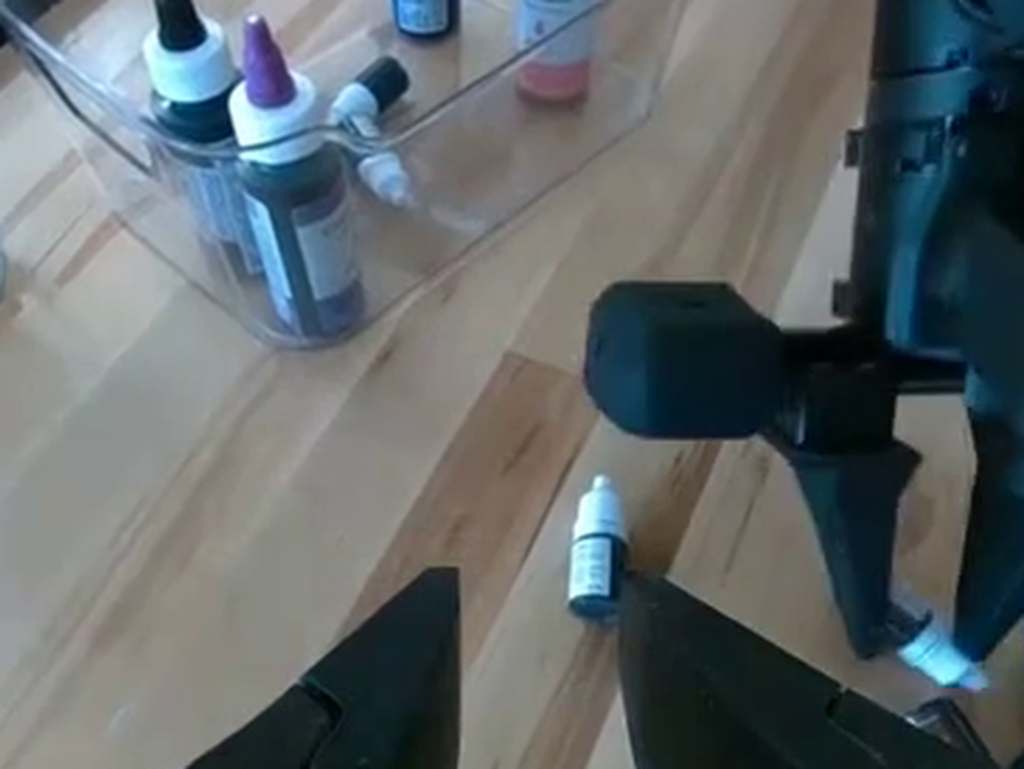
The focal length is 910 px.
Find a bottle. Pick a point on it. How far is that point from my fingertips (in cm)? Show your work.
Where the fingertips would meet: pixel (556, 617), depth ≈ 11.0 cm
Bottle: pixel (293, 169), depth ≈ 29.0 cm
Forward = object depth − fingertip depth = 29.0 − 11.0 = 18.0 cm
Right of the fingertips ≈ -6.7 cm
Down from the fingertips ≈ -11.2 cm
Total distance = √(forward² + right² + down²) = √(18.0² + (-6.7)² + (-11.2)²) = 22.2 cm
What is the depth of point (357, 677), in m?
0.07
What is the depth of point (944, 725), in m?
0.27
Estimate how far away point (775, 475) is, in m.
0.32
